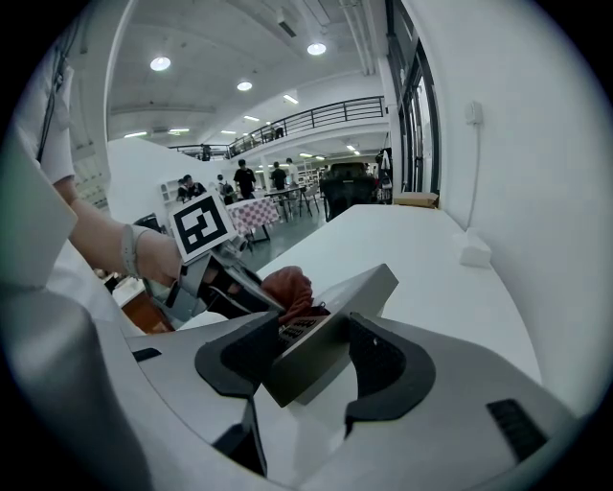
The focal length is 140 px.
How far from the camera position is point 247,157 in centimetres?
561.3

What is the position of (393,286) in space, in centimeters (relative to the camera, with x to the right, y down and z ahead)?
(8.2, 4.6, 13.4)

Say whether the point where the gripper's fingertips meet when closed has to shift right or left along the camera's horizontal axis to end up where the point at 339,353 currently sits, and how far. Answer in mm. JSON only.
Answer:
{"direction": "right", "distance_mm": 29}

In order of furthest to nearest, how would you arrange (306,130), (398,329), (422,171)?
(306,130) > (422,171) > (398,329)

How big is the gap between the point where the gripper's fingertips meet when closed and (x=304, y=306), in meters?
0.09

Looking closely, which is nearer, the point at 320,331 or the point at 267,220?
the point at 320,331

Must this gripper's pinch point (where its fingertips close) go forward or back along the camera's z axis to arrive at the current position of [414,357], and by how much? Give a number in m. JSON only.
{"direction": "back", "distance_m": 0.060}

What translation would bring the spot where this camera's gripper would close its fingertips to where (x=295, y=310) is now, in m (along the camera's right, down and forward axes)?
(-0.017, 0.039, 0.077)

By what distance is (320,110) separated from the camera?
4.20 metres

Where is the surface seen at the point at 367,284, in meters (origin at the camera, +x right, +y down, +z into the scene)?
(0.049, 0.039, 0.124)

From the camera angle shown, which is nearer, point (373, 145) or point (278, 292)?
point (278, 292)

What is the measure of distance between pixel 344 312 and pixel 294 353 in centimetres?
5.0

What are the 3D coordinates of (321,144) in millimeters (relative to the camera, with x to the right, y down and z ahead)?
(319, -3768, 4966)

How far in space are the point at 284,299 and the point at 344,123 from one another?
5.88 metres

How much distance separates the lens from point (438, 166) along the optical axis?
4.321 feet

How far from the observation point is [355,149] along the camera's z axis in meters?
4.81

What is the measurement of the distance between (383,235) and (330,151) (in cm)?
597.6

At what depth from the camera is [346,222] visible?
670mm

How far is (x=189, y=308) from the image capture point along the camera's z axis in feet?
0.45

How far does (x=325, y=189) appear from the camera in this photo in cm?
142.2

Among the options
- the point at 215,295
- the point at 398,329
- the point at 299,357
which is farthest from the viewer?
the point at 215,295

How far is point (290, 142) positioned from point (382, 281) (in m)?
6.52

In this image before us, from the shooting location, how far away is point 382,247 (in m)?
0.42

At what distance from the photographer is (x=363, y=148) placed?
4.70 m

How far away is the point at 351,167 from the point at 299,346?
55.38 inches

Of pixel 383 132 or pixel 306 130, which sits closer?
pixel 383 132

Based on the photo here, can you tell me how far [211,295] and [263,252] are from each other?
90.83 inches
